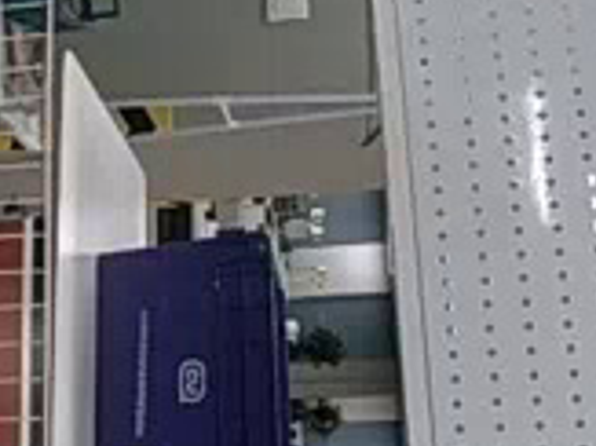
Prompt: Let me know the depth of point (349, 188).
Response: 312 centimetres, roughly.

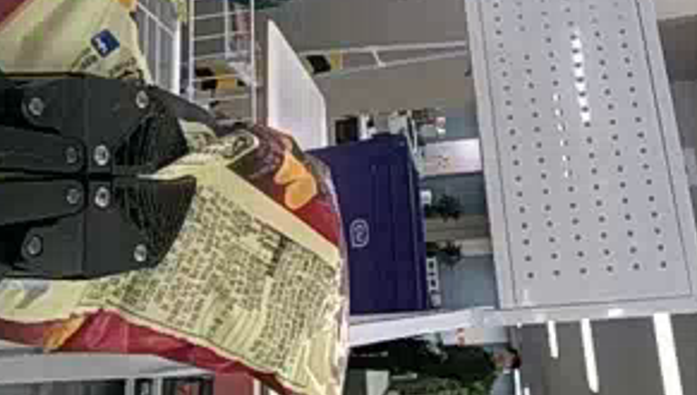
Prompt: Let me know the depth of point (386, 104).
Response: 297 centimetres, roughly.

